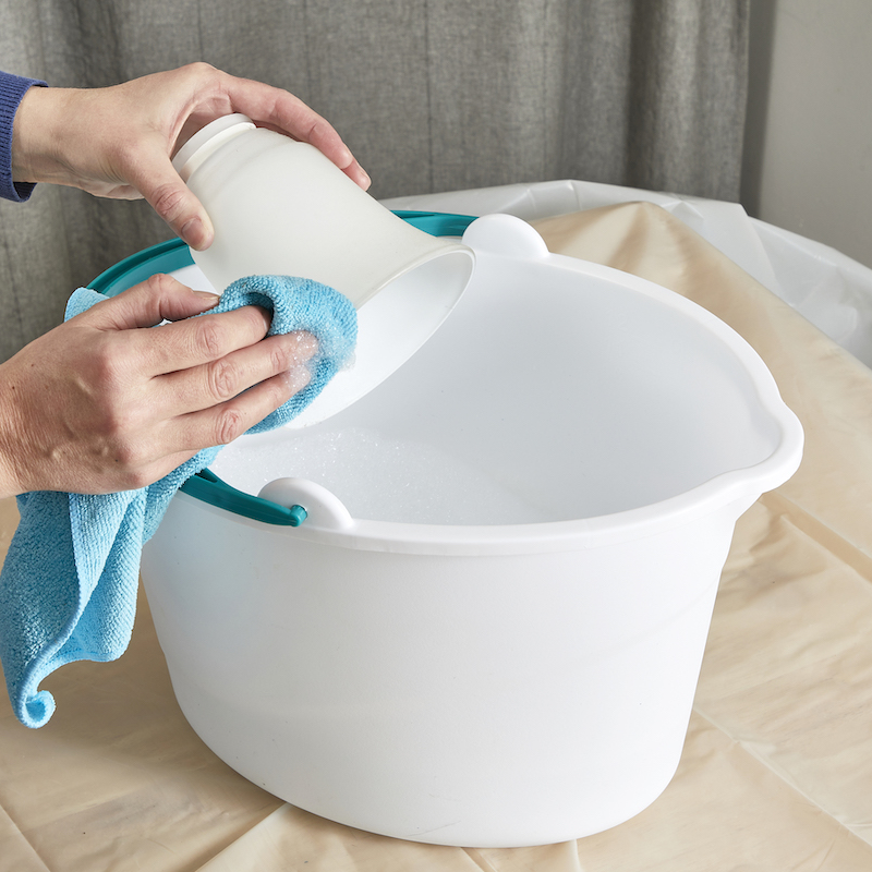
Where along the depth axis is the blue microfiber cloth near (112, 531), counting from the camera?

About 80.6 cm.

